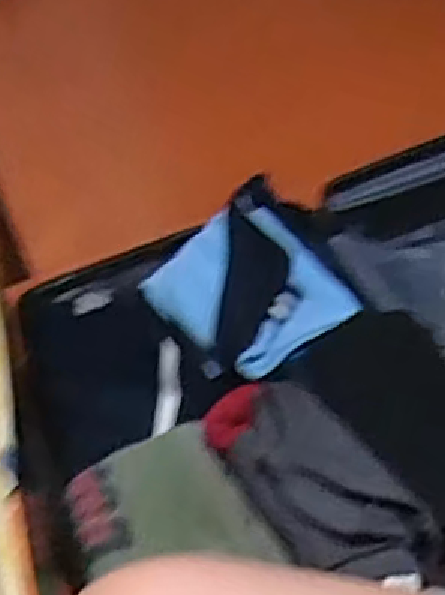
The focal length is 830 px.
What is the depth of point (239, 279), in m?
0.91
